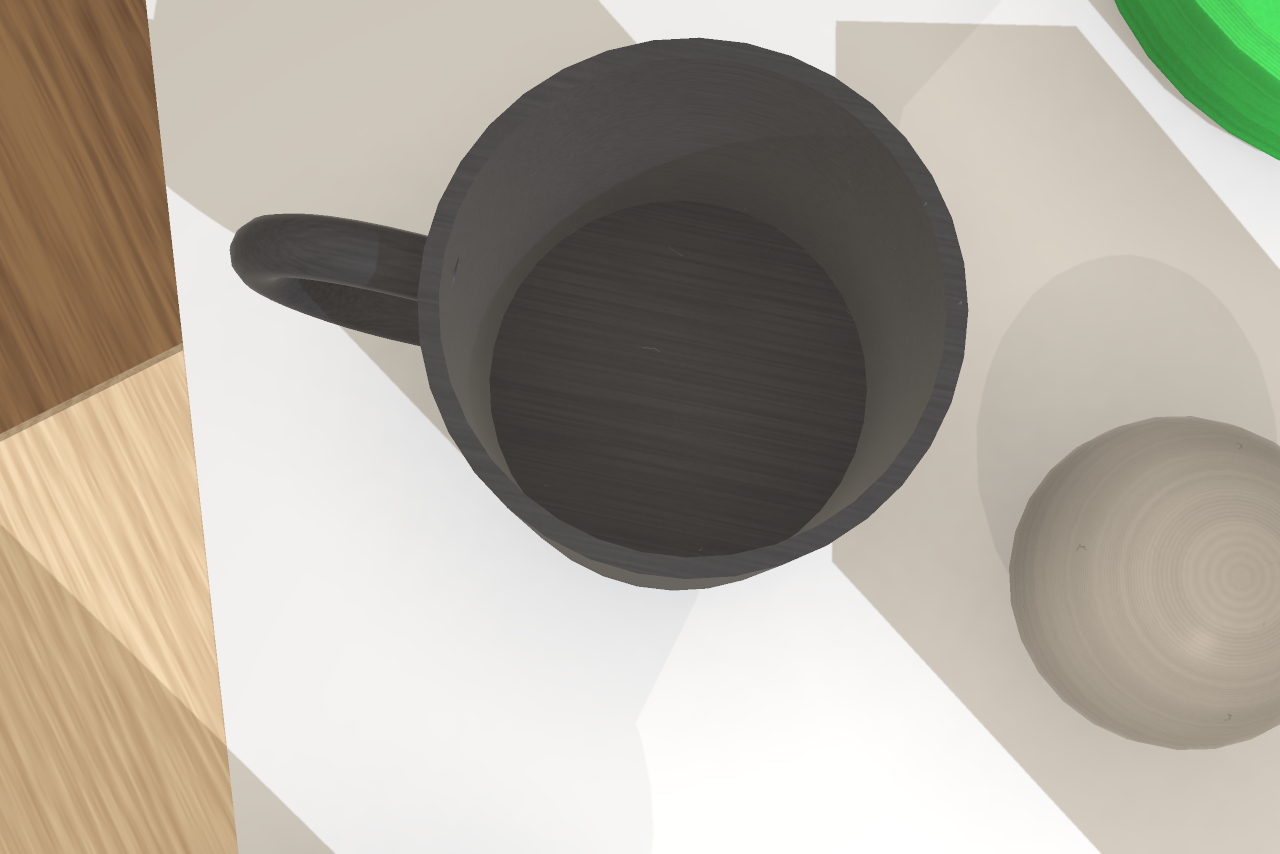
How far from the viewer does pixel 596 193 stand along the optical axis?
284mm

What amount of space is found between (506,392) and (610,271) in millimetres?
31

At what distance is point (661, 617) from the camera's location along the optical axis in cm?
29.6

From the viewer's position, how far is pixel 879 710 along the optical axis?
0.966 ft

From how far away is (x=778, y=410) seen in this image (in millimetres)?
297

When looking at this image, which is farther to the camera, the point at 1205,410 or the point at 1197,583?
the point at 1205,410

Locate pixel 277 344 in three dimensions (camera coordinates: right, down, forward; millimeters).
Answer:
(-70, -16, 303)

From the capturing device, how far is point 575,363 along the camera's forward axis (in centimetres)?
29.8

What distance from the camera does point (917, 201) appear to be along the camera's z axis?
0.23 metres

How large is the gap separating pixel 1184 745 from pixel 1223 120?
0.400 feet

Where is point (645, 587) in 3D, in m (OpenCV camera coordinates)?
(0.001, 0.030, 0.297)

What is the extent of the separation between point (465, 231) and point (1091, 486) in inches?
4.31

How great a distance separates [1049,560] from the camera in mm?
257

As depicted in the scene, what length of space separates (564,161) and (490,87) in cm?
6.1

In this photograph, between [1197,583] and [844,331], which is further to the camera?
[844,331]

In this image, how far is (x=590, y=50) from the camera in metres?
0.31

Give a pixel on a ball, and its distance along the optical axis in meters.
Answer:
(1157, 582), 0.244 meters
